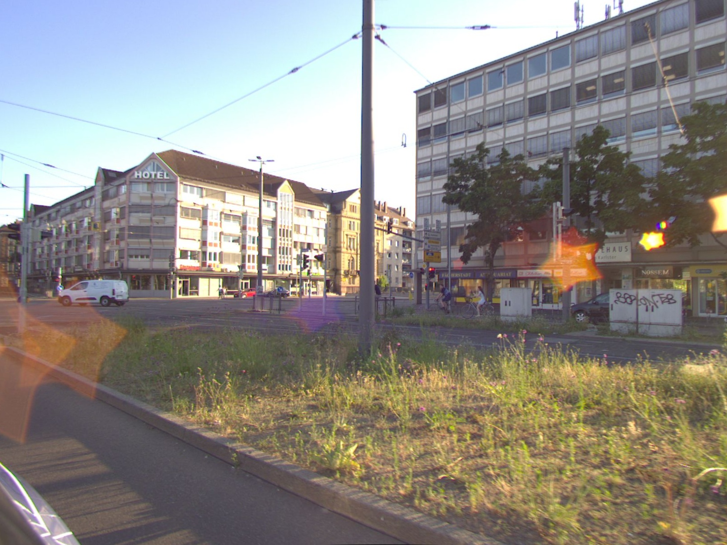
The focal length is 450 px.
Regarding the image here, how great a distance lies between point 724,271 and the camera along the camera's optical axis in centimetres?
2417

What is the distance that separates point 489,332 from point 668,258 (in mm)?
19717

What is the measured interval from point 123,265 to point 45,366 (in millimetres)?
62779

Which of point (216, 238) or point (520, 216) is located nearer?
point (520, 216)

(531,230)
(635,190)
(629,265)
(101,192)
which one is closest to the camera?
(635,190)

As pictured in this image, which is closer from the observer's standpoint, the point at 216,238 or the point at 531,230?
the point at 531,230

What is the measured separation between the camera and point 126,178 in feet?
236

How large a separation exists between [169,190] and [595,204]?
60.3 m

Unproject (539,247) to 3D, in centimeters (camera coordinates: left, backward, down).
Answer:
(-1319, -3339, -183)

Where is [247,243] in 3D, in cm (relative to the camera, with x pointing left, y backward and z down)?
(1839, -7322, -456)

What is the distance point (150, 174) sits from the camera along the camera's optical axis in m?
64.9

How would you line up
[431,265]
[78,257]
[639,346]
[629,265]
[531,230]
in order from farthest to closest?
1. [78,257]
2. [431,265]
3. [531,230]
4. [629,265]
5. [639,346]

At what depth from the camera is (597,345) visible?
36.2 feet

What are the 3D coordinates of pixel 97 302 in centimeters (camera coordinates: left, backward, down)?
(1825, -3215, 201)

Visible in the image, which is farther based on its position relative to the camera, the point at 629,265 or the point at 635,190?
the point at 629,265

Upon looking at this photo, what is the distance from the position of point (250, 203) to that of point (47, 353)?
6671 cm

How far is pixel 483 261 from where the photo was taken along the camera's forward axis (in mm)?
36724

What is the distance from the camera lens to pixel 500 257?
117 ft

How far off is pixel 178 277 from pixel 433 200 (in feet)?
133

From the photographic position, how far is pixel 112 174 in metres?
74.3

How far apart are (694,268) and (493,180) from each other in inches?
501

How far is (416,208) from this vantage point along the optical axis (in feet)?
138

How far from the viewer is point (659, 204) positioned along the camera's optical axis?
76.1ft
